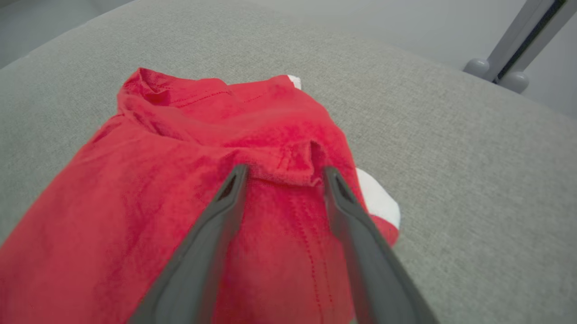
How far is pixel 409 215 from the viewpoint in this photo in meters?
0.132

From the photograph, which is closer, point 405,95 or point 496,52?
point 405,95

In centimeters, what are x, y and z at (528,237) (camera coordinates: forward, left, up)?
(12.2, -14.0, -4.7)

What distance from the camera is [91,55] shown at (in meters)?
0.260

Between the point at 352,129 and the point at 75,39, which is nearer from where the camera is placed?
the point at 352,129

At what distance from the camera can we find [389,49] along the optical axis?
250 millimetres

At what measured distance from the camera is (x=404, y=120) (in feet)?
0.581

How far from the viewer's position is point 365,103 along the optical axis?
0.190 metres

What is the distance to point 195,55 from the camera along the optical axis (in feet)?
0.802

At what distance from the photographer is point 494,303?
0.345ft

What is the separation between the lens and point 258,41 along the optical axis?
0.260 m

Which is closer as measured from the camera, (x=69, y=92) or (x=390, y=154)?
(x=390, y=154)

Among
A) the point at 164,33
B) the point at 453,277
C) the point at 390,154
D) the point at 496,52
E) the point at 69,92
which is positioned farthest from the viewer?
the point at 496,52

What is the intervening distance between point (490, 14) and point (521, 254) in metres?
0.447

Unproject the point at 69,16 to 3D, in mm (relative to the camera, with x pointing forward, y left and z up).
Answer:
(1434, 1499, 970)

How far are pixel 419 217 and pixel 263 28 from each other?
275 mm

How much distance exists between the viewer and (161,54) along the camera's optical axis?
0.250 meters

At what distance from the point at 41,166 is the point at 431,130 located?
309 mm

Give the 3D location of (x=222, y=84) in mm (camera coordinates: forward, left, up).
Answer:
(187, 55, 62)

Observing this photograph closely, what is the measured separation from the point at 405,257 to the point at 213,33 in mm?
305

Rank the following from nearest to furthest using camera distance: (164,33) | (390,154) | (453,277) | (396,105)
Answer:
(453,277) → (390,154) → (396,105) → (164,33)

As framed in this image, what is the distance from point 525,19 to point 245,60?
1.520 ft

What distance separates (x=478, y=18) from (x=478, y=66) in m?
0.087
